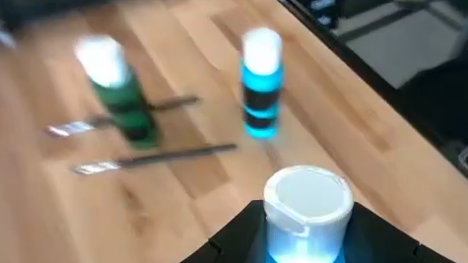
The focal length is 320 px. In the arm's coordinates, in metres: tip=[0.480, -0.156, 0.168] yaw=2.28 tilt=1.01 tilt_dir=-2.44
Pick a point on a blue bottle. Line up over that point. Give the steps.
Blue bottle: pixel (299, 244)
Going straight down, the gripper lands at: (306, 222)
Gap right in the image ≈ -0.004 m
Gap up in the image ≈ -0.012 m
Image right, in the arm's axes = (cos(yaw), sin(yaw)) = (cos(2.28), sin(2.28)) = (-0.651, 0.759)
Image up, in the arm's axes = (-sin(yaw), cos(yaw)) = (-0.759, -0.651)
Move = gap right · image right + gap up · image up = -0.004 · (-0.651, 0.759) + (-0.012) · (-0.759, -0.651) = (0.012, 0.005) m
New position = tip + move = (0.480, -0.156) + (0.012, 0.005) = (0.492, -0.151) m
Length of the move = √(0.012² + 0.005²) = 0.013 m
Lined up already (within 0.02 m)? 0.013 < 0.02, so yes
